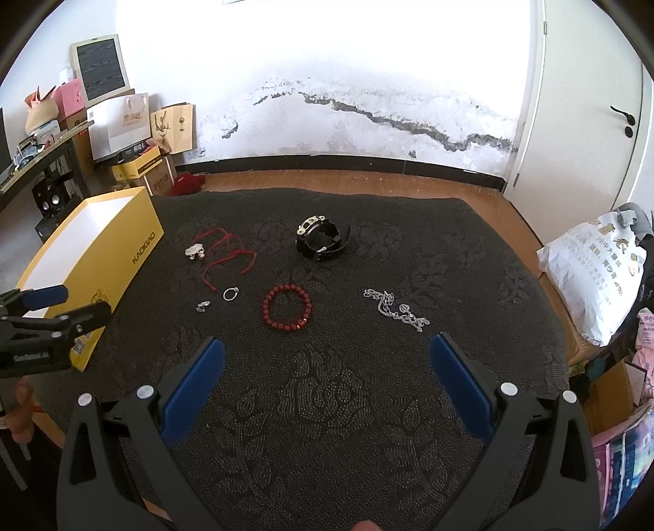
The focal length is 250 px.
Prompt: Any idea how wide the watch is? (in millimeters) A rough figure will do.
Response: about 72 mm

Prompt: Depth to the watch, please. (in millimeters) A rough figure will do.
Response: about 349 mm

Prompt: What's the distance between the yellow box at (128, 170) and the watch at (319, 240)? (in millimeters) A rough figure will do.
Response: about 1432 mm

